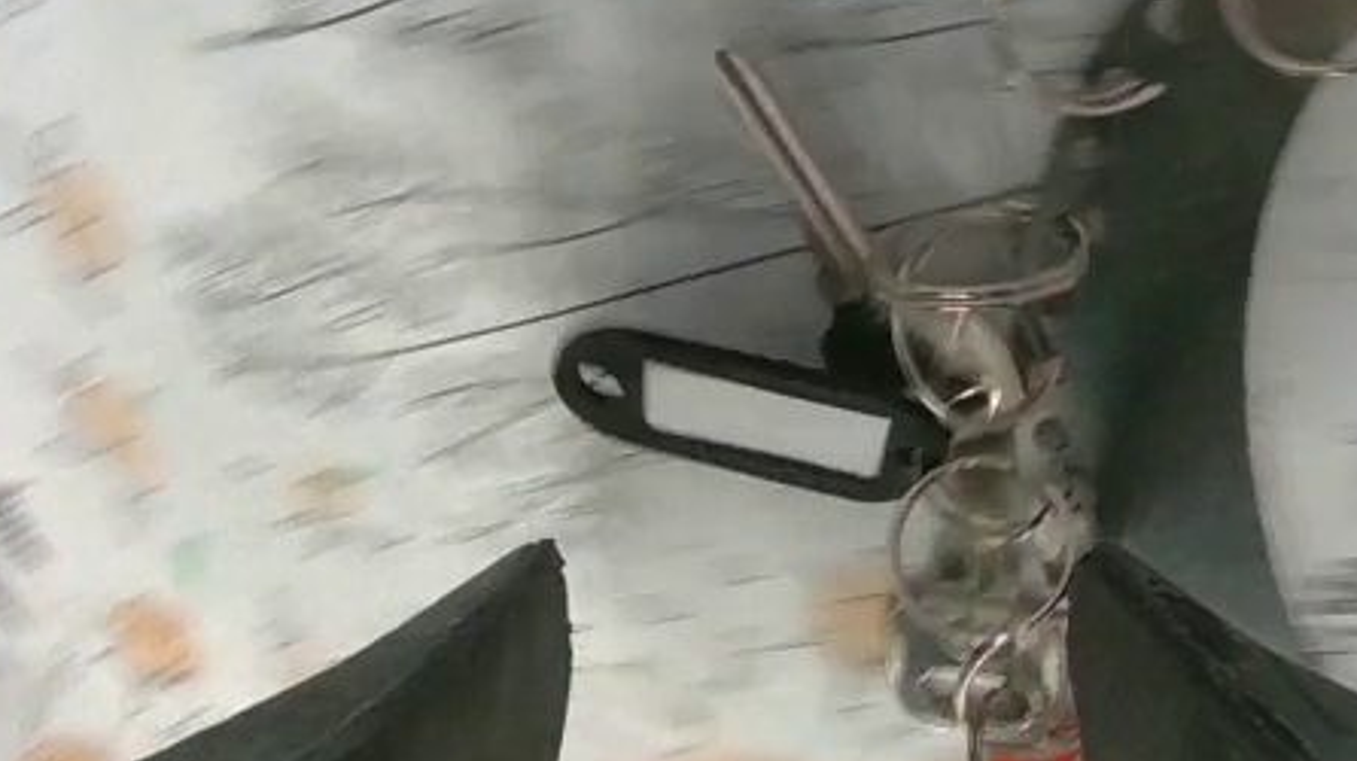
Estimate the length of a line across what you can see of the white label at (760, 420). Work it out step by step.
Real size ≈ 3.0 cm
Edge pixels: (642, 394), (883, 448)
Size in pixels = √((883 − 642)² + (448 − 394)²) = 247 px
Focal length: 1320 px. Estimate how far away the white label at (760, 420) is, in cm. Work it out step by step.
Distance = focal length × real size ÷ size in pixels = 1320 × 3.0 ÷ 247 = 16.0 cm
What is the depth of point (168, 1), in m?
0.177
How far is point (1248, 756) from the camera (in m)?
0.088
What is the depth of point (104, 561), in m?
0.228
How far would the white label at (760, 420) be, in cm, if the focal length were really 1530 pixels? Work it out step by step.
Distance = focal length × real size ÷ size in pixels = 1530 × 3.0 ÷ 247 = 18.6 cm
